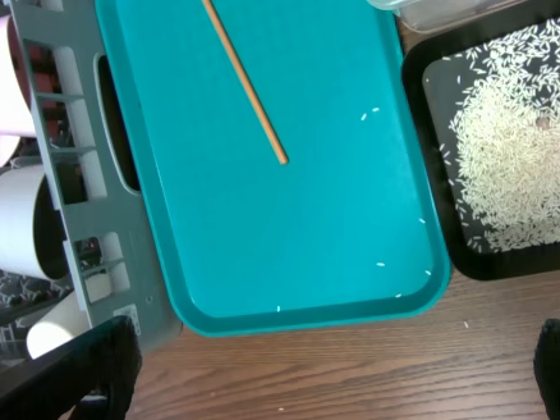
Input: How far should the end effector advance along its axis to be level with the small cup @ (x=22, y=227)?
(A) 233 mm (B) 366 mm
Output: A
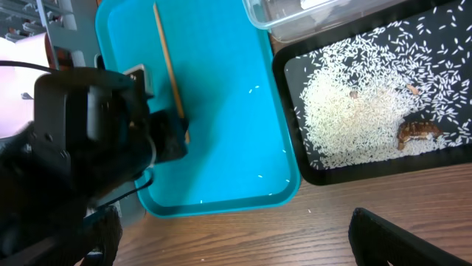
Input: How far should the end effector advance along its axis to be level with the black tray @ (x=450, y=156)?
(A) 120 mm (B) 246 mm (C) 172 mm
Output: C
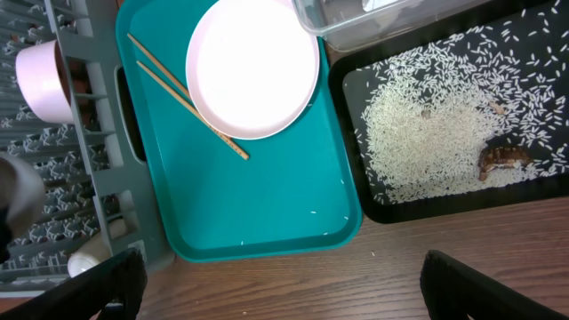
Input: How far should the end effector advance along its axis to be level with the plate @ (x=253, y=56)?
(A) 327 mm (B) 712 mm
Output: A
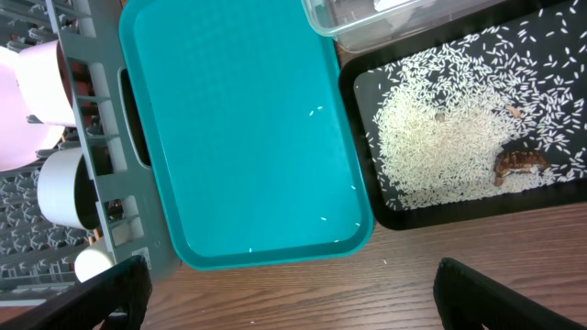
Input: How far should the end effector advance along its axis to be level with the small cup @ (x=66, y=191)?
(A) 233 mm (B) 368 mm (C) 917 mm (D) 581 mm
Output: A
